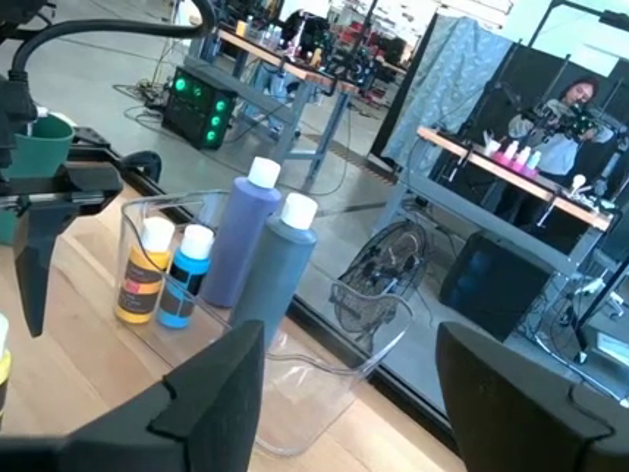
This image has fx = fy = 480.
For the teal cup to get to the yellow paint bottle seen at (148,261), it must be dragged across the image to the right.
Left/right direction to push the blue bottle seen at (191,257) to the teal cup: left.
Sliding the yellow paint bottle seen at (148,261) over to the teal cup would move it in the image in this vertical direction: up.
